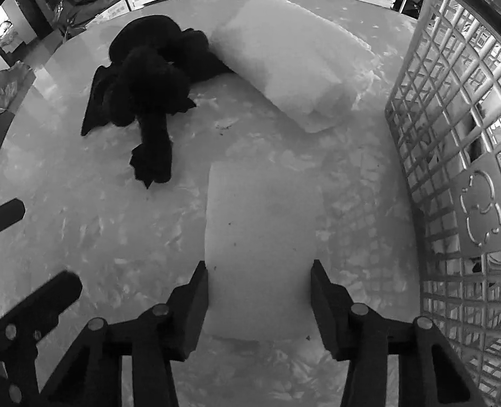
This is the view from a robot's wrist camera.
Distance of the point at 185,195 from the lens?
Roughly 12.5 cm

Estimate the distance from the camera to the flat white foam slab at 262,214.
Roughly 11.4 cm

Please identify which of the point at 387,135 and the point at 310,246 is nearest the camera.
The point at 310,246

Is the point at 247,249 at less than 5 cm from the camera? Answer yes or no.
No

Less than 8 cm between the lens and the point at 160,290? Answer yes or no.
No

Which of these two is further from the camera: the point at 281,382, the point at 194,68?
The point at 194,68

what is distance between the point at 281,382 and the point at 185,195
Roughly 11.6 cm

